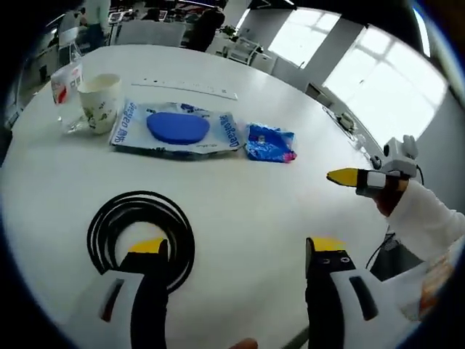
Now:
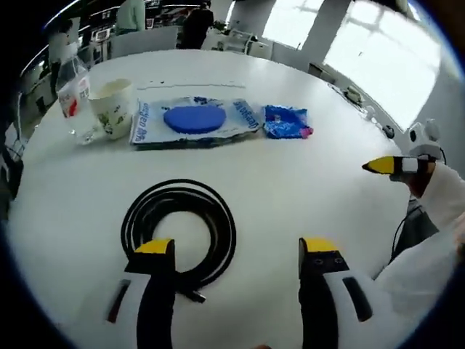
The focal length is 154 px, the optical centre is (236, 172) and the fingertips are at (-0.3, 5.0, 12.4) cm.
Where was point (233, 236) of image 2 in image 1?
[193, 252]
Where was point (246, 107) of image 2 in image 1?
[231, 123]
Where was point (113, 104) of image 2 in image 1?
[99, 100]
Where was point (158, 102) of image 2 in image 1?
[145, 104]
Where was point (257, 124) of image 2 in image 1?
[238, 143]
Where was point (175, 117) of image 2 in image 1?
[157, 123]
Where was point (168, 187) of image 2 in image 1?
[136, 197]
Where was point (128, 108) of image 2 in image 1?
[115, 105]
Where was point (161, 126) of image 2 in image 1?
[143, 129]
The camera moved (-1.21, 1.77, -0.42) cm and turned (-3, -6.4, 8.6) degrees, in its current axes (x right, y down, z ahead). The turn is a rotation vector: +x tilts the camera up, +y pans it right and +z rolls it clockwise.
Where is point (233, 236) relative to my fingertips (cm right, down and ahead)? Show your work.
In image 1: (193, 252)
Lens distortion: too large to triangulate
Depth ~ 14.8 cm
Right of the camera ~ -0.3 cm
Down from the camera ~ 6.5 cm
From the fingertips = (right, down, depth) - fingertips = (-0.3, 6.5, 14.8) - (-0.3, 5.0, 12.4) = (0.0, 1.5, 2.4) cm
Between the fingers? no
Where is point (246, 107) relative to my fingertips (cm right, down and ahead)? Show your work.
In image 1: (231, 123)
Lens distortion: small
Without the rotation = (231, 123) rotated by (3, 6.4, -8.6) degrees = (240, 114)
Parallax in y = 114 - 107 = 7 px, too small to triangulate
Depth ~ 26.7 cm
Right of the camera ~ 1.8 cm
Down from the camera ~ -12.0 cm
From the fingertips = (right, down, depth) - fingertips = (1.8, -12.0, 26.7) - (-0.3, 5.0, 12.4) = (2.1, -17.0, 14.3) cm
Between the fingers? no
